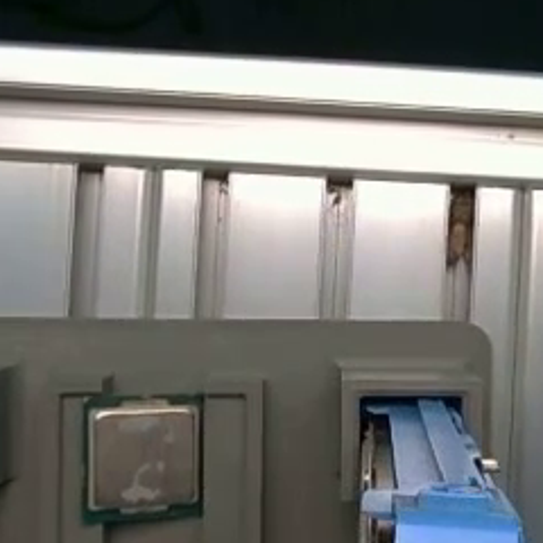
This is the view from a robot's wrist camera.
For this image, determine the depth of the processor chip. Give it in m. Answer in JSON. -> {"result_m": 0.266}
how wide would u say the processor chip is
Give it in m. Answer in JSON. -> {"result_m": 0.032}
